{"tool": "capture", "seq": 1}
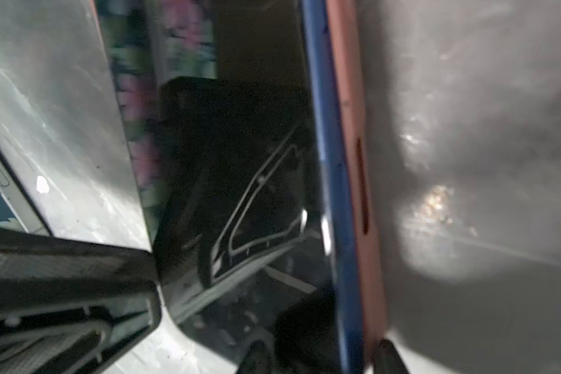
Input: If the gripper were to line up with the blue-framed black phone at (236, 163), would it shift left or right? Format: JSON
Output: {"estimate": "left"}
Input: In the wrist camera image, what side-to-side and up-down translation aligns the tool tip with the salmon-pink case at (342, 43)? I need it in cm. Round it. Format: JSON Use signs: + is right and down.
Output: {"right_cm": 1, "down_cm": -7}
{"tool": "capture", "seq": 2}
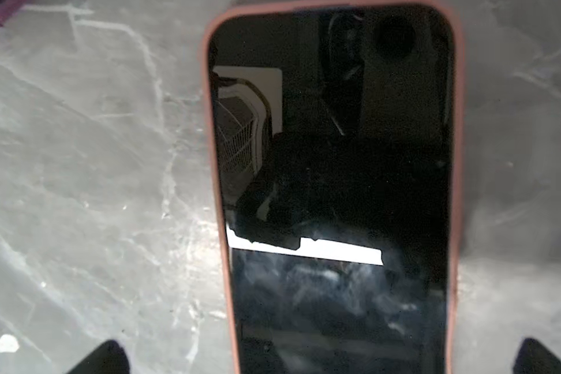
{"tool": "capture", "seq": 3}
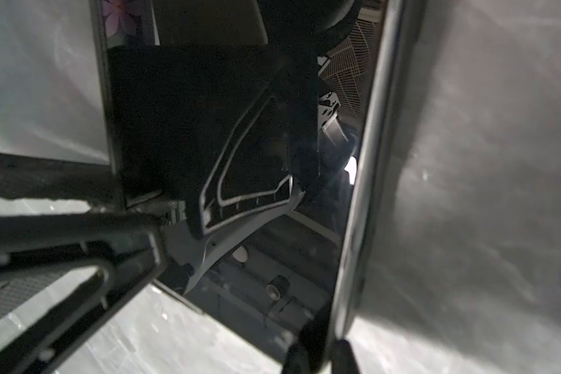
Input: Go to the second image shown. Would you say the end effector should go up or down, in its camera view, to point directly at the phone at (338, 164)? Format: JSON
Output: {"estimate": "up"}
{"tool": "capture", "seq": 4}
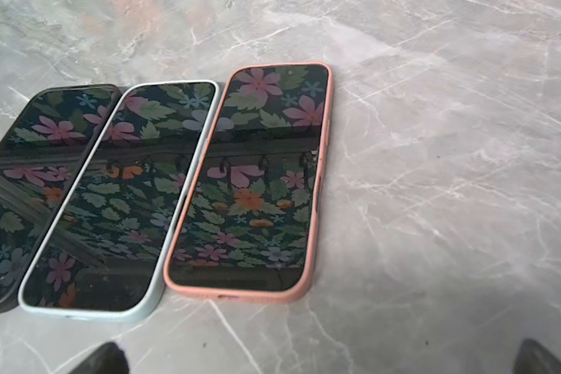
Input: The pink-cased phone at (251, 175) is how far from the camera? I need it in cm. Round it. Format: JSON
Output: {"estimate_cm": 22}
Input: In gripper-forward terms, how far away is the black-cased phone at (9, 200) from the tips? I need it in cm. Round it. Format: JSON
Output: {"estimate_cm": 13}
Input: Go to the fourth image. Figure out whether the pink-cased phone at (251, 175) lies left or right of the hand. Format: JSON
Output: {"estimate": "left"}
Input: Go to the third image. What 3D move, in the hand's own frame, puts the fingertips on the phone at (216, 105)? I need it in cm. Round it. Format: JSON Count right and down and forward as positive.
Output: {"right_cm": -2, "down_cm": -5, "forward_cm": 3}
